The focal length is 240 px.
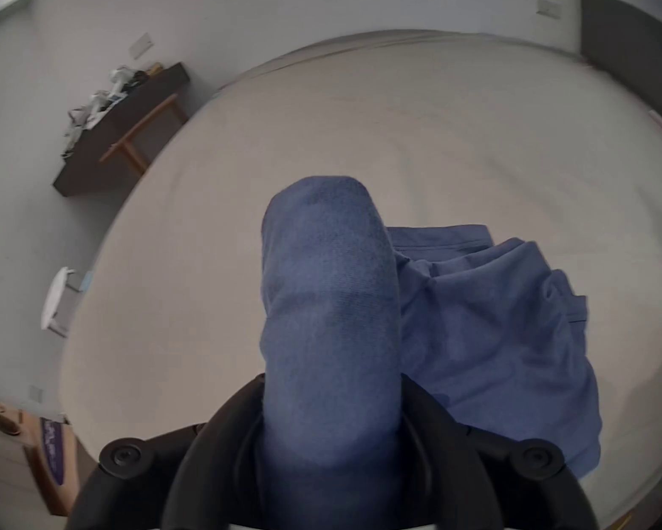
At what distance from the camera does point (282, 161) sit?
0.305 meters

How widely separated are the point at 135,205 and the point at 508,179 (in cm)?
66.2

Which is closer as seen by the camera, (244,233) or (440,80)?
(244,233)

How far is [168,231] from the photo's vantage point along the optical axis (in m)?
0.305

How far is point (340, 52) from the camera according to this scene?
2.124 feet

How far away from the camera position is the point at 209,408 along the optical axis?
0.159m

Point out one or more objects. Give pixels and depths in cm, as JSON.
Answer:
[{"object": "shirt", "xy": [498, 352], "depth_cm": 12.4}]

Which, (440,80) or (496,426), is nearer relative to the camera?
(496,426)

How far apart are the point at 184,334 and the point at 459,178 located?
0.314 meters

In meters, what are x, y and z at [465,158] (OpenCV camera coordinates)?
(0.148, -0.117, 0.224)

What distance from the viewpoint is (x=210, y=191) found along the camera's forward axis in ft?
1.055

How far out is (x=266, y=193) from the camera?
0.275 m

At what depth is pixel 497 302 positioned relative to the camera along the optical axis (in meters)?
0.132

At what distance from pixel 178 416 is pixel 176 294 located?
131 millimetres

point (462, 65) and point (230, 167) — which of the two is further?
point (462, 65)

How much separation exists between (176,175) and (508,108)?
62.5 cm

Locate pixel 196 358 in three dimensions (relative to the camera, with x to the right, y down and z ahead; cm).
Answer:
(-12.2, 8.5, 18.6)

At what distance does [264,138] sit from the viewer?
36.5cm
